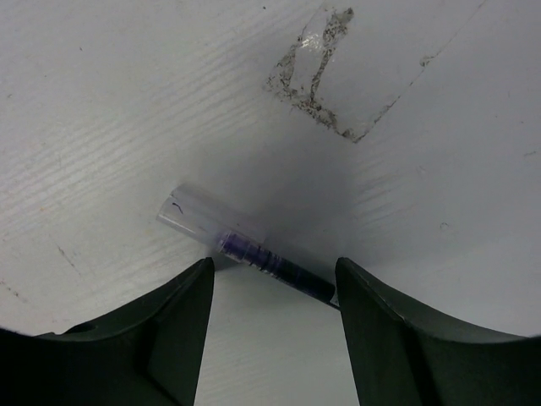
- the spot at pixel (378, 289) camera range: 4 in.
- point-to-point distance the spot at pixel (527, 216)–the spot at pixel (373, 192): 3 in.
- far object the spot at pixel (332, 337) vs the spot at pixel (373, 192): The spot at pixel (332, 337).
